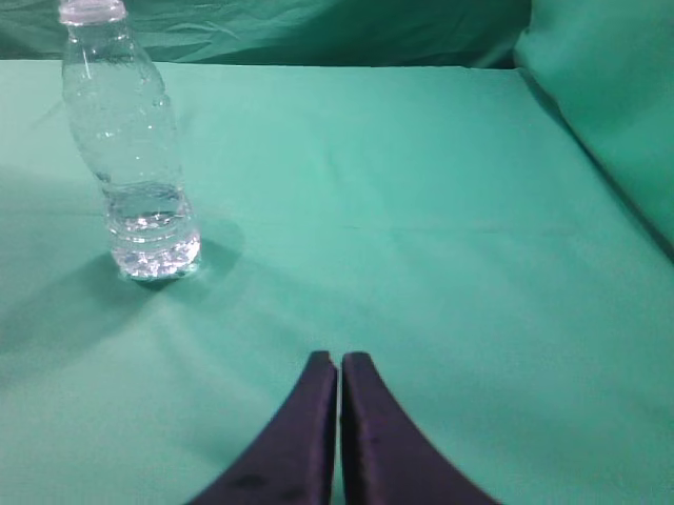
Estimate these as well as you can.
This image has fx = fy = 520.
more distant: the point at (166,443) or the point at (373,356): point at (373,356)
more distant: the point at (388,376) or the point at (32,306): point at (32,306)
more distant: the point at (334,143) or the point at (586,320): point at (334,143)
the point at (166,443) distance from the point at (586,320) (m): 0.23
the point at (131,348) camera distance (m): 0.28
